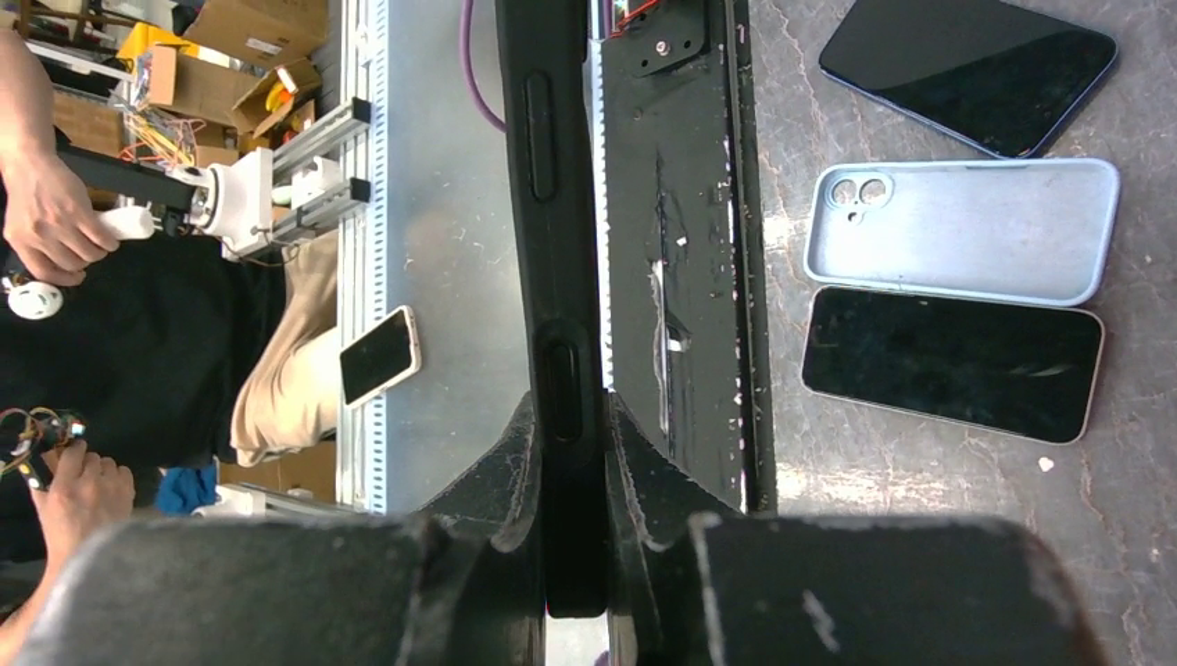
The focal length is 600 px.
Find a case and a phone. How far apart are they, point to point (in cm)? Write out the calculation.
Case: pixel (987, 229), depth ≈ 33.2 cm
Phone: pixel (979, 364), depth ≈ 32.9 cm
Offset in the image plane ≈ 7.6 cm
Depth offset = 33.2 - 32.9 = 0.3 cm
Total distance = sqrt(offset in the image plane^2 + depth offset^2) = sqrt(7.6^2 + 0.3^2) = 7.6 cm
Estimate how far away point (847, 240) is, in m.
0.384
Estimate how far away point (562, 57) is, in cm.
8.2
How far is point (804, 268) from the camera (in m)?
0.403
